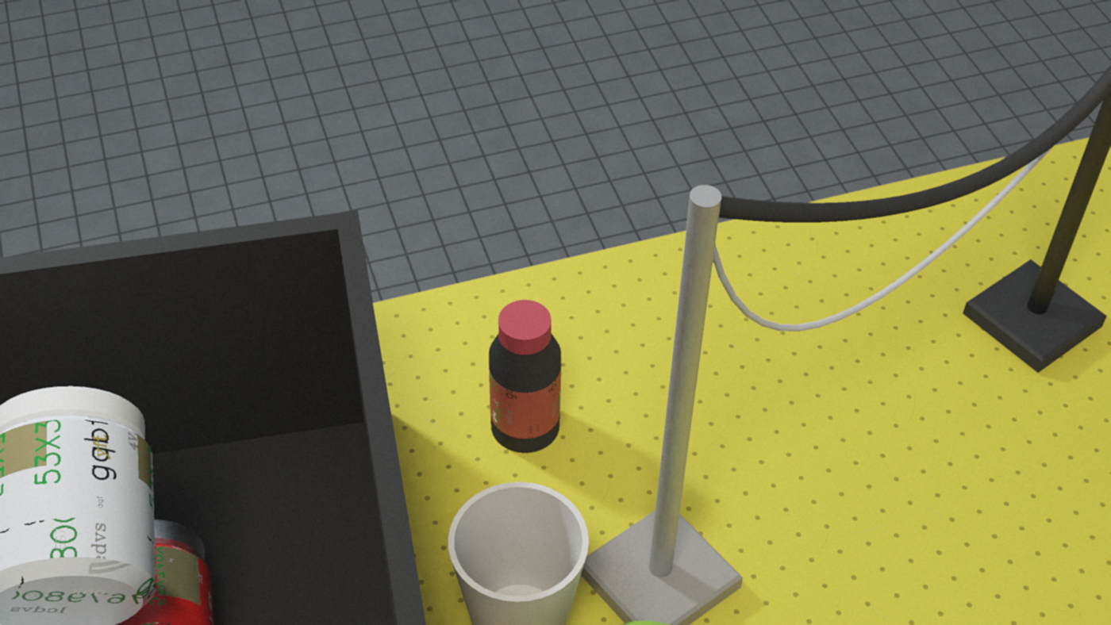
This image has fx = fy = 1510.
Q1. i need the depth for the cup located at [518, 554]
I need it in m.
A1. Looks like 0.823 m.

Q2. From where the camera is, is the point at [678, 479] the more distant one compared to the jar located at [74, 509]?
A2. yes

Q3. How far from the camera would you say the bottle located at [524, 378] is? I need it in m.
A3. Depth: 0.853 m.

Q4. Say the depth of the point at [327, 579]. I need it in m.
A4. It's 0.842 m away.

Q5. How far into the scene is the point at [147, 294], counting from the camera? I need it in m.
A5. 0.798 m.

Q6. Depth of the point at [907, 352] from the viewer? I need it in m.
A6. 0.961 m or so.

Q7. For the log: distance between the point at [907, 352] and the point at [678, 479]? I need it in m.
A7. 0.263 m or so.

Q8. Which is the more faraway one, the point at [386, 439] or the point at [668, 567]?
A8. That's the point at [668, 567].

